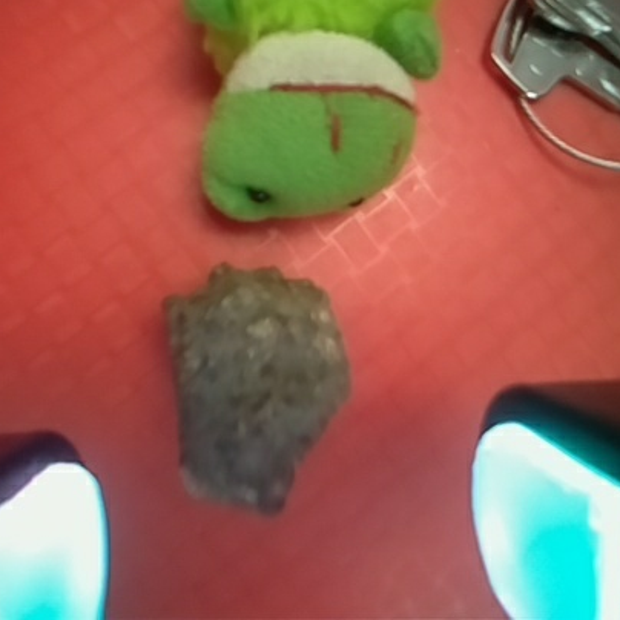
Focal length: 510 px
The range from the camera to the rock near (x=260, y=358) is 8 centimeters.
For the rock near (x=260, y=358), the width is 3 centimeters.
